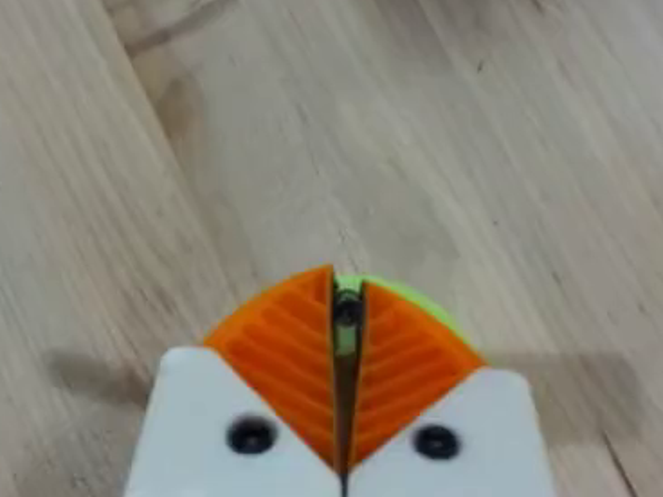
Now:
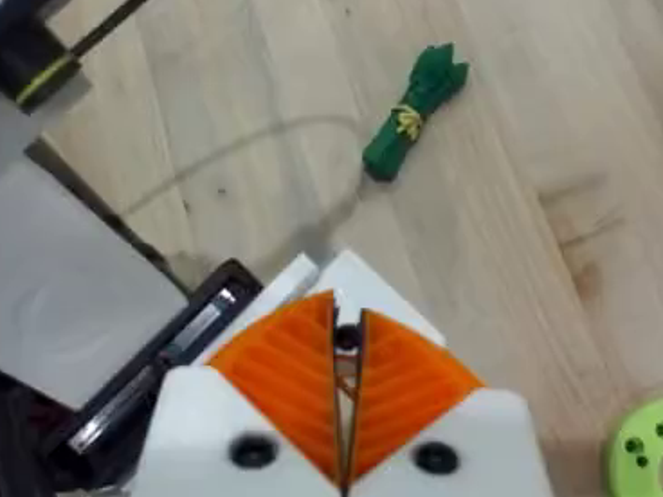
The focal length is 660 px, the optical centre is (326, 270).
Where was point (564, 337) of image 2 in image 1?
[141, 203]
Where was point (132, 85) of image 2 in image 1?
out of view
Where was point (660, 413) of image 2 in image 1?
hidden
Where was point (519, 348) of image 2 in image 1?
[62, 232]
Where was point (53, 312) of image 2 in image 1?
out of view
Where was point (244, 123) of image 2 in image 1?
out of view
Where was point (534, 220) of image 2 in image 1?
[81, 9]
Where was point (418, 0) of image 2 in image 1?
out of view
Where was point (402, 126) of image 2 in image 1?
out of view
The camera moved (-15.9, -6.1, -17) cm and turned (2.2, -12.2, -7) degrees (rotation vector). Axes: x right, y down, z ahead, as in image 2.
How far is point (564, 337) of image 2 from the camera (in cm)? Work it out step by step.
Match in image 1: (141, 203)
Lens distortion: small
Corrected for the turn = (141, 203) rotated by (-2.2, 12.2, 7) degrees = (294, 218)
Shift in x = 294 − 564 = -270 px
Pixels from centre = 294 − 326 = -32 px
Depth = (focal length × move right − pixels from centre × move ahead) / shift = (660 × (-15.9) − (-32) × (-17)) / (-270) = (-10494 − 544) / (-270) = -11038 / (-270) = 40.9 cm
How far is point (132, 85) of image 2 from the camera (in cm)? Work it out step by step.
Match in image 1: out of view, so can't triangulate
Estimated depth ≈ 49.1 cm
